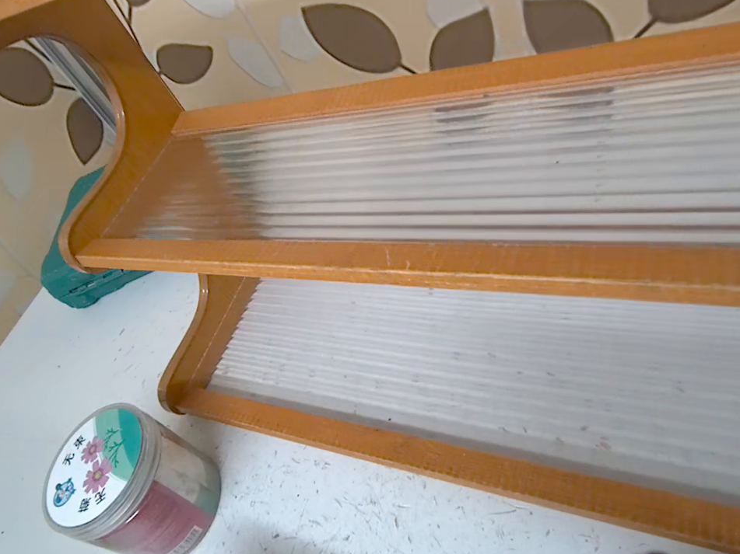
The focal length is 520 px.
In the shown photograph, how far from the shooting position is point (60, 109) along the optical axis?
0.75m

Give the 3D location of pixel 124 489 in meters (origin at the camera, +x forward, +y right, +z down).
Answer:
(0.322, -0.155, 0.126)

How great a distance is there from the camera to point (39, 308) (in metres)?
0.65

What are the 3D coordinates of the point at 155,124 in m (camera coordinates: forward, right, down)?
(0.409, -0.168, -0.111)

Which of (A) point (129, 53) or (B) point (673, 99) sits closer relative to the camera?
(B) point (673, 99)

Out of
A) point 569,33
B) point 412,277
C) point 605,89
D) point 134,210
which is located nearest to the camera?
point 412,277

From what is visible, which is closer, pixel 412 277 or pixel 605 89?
pixel 412 277

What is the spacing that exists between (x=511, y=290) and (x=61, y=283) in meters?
0.54

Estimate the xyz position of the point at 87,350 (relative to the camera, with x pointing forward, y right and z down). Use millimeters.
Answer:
(565, -310, 76)

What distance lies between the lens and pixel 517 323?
383 millimetres

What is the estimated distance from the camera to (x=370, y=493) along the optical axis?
0.35 meters

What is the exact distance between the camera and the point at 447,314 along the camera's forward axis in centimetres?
41.2

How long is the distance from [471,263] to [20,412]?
0.55 m

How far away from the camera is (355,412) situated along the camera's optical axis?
39.1 cm

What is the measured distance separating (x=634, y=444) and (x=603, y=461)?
21mm

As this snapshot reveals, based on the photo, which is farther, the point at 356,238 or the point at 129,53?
the point at 129,53

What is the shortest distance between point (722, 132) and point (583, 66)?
2.85 inches

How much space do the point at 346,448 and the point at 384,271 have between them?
17.4 cm

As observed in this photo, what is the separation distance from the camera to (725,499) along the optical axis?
0.904 ft

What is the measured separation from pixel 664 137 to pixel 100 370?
0.53 m

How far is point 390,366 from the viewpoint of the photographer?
40.3cm

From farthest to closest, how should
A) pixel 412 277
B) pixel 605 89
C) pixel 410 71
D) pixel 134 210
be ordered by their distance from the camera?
pixel 410 71 → pixel 134 210 → pixel 605 89 → pixel 412 277

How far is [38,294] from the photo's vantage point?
26.56 inches
